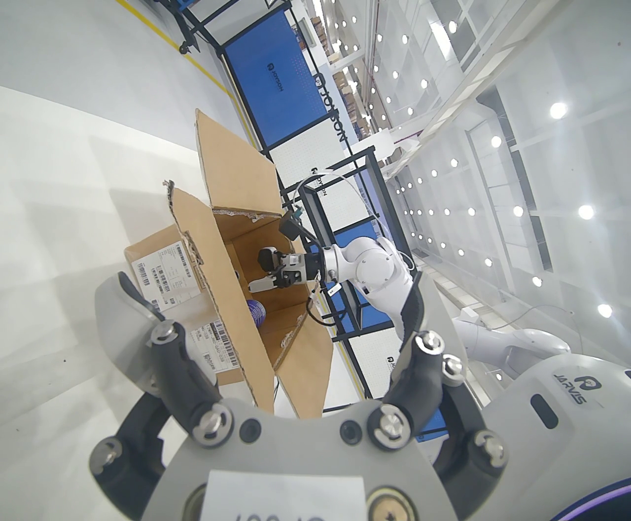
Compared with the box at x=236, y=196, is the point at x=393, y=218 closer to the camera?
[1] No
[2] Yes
[1] No
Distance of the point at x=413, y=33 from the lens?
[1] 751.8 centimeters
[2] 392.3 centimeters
[2] 392.3 centimeters
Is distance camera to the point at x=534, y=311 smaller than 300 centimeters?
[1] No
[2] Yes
[1] No
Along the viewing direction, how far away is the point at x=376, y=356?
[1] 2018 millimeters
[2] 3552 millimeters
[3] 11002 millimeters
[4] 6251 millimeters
[2] 3552 millimeters
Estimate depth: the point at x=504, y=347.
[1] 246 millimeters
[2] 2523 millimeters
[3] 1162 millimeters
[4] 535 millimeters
[4] 535 millimeters
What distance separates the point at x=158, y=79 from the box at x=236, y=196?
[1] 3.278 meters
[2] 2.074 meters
[2] 2.074 meters
